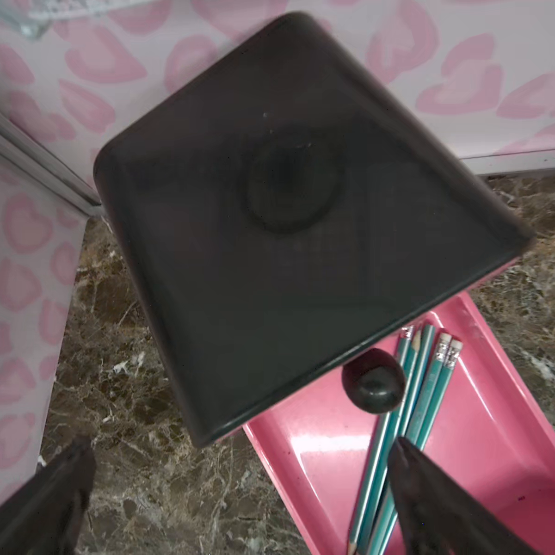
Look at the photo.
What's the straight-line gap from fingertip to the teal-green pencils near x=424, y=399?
19.2 cm.
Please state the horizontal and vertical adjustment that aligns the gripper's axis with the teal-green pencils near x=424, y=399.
13.6 cm right, 8.9 cm down.
